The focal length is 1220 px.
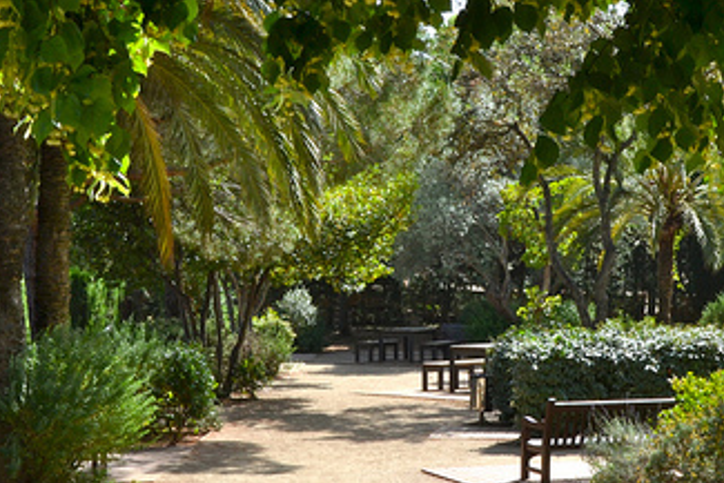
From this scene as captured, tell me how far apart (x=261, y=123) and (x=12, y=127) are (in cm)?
255

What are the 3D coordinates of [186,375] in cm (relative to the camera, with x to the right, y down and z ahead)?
(-246, 189, 1744)

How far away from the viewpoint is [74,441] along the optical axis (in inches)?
417

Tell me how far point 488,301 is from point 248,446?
21.1m

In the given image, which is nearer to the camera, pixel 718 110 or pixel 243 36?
pixel 718 110

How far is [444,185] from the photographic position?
3467cm

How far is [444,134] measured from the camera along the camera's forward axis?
31.2 meters

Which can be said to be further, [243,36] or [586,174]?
[586,174]

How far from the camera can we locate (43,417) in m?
10.4

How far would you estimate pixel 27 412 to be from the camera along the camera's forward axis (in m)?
10.4

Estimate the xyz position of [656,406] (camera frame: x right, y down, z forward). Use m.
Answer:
(3.40, 1.91, 13.88)

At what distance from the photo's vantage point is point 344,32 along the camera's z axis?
4340 millimetres

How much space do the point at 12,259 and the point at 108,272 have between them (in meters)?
10.2

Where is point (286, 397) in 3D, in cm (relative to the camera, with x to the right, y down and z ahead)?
(-148, 306, 2413)

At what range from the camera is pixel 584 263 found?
37.9 meters

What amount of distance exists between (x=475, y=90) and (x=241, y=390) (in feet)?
24.3

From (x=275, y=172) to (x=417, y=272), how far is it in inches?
962

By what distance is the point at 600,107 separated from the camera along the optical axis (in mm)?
4177

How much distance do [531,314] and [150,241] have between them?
923cm

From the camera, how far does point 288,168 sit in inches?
503

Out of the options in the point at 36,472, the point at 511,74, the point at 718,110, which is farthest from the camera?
the point at 511,74

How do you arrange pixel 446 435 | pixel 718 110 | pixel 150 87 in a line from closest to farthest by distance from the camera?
pixel 718 110 → pixel 150 87 → pixel 446 435

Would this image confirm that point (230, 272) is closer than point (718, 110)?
No
